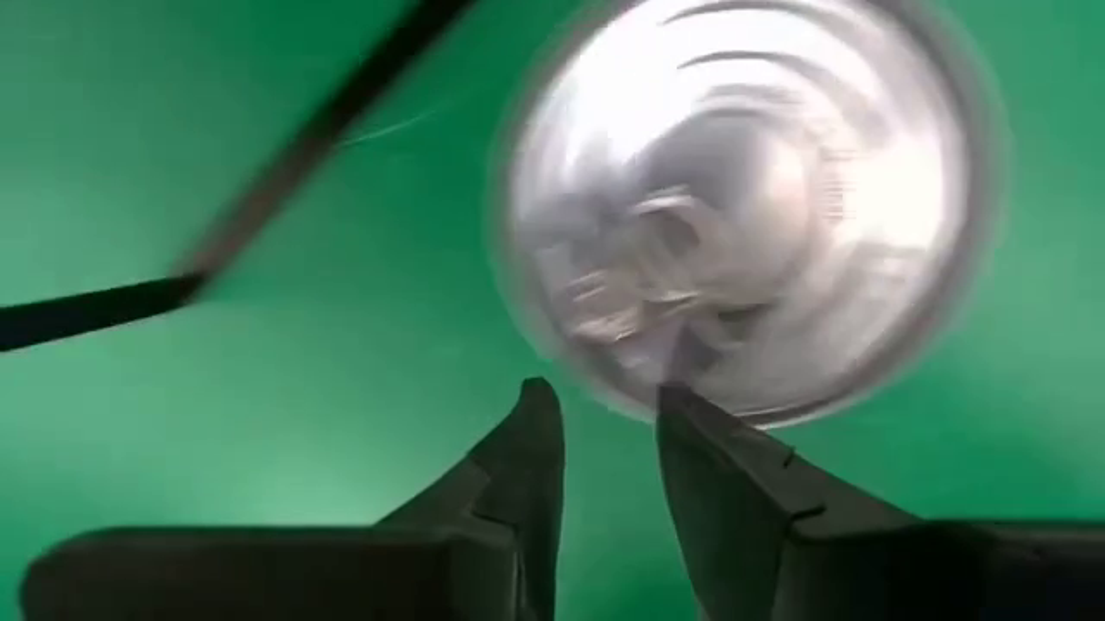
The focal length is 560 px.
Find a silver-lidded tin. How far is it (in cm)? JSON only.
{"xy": [741, 206], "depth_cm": 12.1}
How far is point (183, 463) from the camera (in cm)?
17.8
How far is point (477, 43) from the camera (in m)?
0.130
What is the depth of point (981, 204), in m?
0.115
